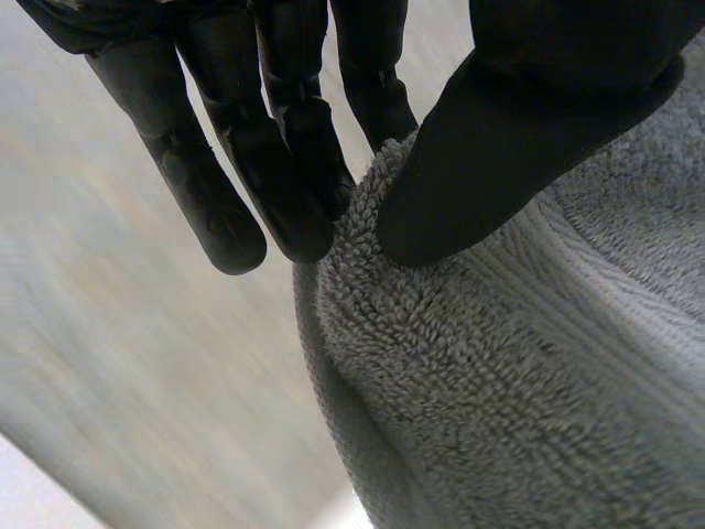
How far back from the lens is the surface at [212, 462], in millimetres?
534 millimetres.
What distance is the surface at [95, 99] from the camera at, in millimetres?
492 millimetres.
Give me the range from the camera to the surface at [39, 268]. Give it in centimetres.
48 centimetres.
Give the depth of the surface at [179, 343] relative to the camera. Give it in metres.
0.52 metres.
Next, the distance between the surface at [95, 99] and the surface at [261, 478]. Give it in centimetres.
50 centimetres.
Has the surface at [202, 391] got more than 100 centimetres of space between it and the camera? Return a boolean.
False
